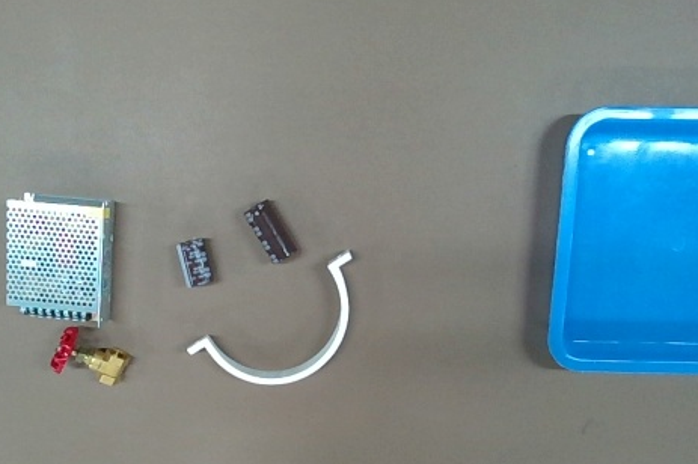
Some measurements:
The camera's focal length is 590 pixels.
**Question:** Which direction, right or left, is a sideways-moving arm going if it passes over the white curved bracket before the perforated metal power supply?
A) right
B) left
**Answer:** B

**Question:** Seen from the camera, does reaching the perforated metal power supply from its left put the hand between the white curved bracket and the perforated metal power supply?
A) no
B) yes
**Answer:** A

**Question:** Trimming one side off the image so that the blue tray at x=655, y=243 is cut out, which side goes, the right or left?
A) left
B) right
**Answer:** B

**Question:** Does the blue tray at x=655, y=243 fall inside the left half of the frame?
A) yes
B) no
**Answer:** B

